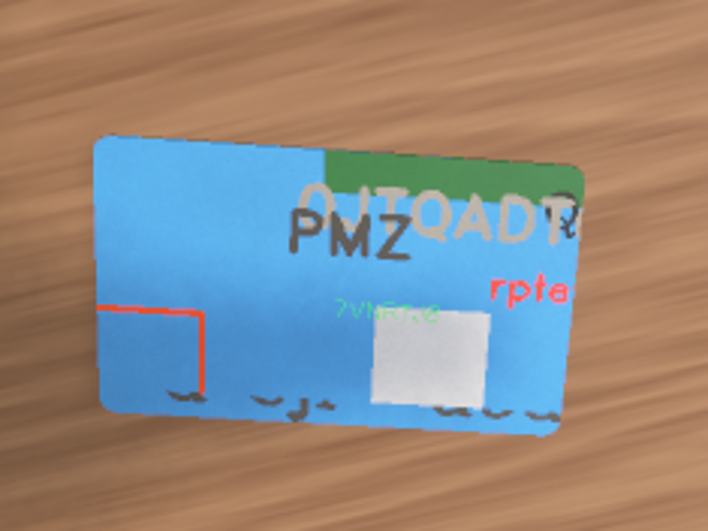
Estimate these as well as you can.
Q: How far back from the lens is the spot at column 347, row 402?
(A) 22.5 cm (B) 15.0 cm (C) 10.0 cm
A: A
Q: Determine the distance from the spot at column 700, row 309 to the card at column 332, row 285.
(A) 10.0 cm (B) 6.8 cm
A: B
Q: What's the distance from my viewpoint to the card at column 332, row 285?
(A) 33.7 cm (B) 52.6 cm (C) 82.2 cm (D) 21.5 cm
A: D
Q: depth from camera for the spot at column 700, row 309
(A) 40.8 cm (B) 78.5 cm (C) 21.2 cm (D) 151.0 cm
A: C
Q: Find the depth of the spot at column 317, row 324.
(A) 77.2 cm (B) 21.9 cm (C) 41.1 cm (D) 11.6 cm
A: B
